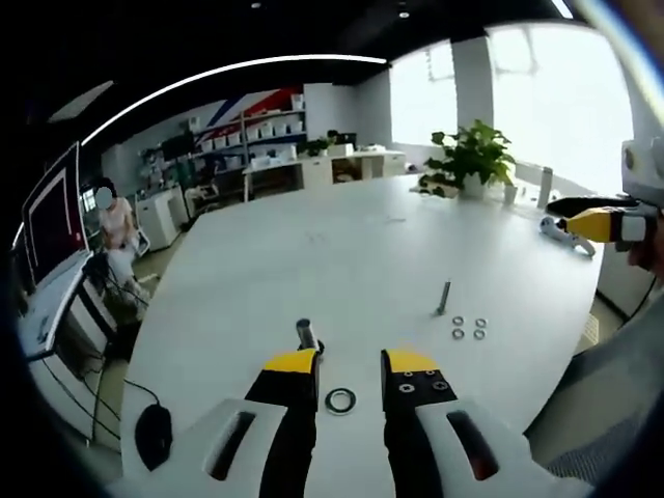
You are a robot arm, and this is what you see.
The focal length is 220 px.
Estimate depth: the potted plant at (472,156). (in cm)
~71.5 cm
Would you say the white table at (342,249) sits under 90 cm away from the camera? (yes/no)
yes
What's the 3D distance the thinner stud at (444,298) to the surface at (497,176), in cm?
~81.8 cm
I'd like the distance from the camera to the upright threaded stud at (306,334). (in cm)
~23.2 cm
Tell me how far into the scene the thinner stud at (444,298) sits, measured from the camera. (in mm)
~297 mm
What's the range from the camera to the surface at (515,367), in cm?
~20.1 cm
